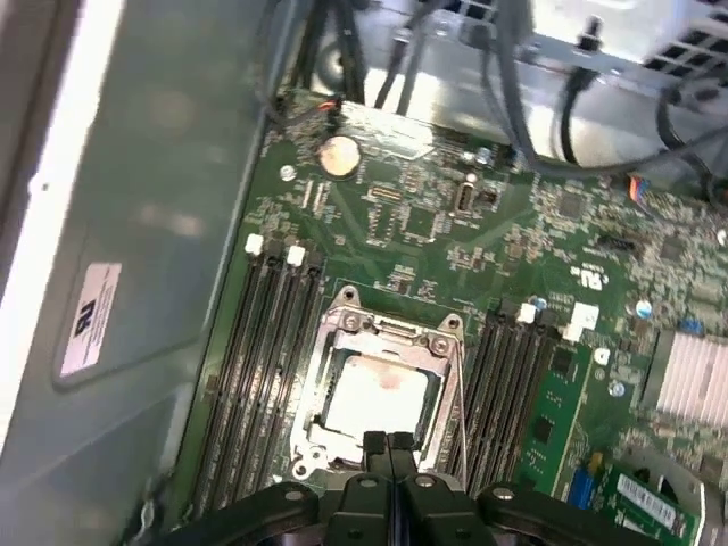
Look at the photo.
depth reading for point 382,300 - 9 inches.
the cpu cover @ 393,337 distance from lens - 9 inches.
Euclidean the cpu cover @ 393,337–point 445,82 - 6 inches.
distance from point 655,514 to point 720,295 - 5 inches.
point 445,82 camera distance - 10 inches.
